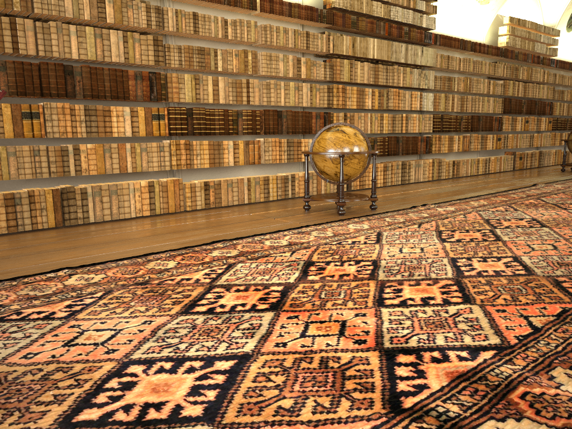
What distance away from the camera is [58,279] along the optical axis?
14.4 ft

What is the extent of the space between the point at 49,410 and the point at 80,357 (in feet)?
1.86

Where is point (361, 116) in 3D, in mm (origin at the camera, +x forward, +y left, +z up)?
(11453, -1750, 2496)

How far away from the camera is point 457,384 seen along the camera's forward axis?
246 cm

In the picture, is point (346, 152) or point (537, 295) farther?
point (346, 152)

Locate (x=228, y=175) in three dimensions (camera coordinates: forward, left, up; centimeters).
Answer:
(989, 115, 97)

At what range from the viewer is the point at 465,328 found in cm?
315

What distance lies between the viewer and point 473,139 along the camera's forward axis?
1488cm

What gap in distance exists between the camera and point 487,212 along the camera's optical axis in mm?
7623

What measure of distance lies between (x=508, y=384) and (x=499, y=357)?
1.00 feet

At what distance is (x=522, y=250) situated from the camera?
16.9 feet

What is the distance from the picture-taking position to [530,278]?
13.8 feet

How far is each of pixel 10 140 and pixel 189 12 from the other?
350 cm

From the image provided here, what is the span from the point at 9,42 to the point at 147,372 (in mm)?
5935

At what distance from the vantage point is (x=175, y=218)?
7.74 m

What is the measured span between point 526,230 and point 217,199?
4870 mm

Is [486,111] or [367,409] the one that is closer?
[367,409]

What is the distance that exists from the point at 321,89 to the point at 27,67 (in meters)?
5.70

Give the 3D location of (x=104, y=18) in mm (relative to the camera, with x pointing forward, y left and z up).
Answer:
(7416, 2714, 3080)

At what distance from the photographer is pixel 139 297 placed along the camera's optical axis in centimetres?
385

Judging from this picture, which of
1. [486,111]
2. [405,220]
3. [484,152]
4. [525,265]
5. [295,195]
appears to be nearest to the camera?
[525,265]

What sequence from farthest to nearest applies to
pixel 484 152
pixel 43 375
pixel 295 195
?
pixel 484 152
pixel 295 195
pixel 43 375

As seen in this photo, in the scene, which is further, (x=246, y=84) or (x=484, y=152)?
(x=484, y=152)
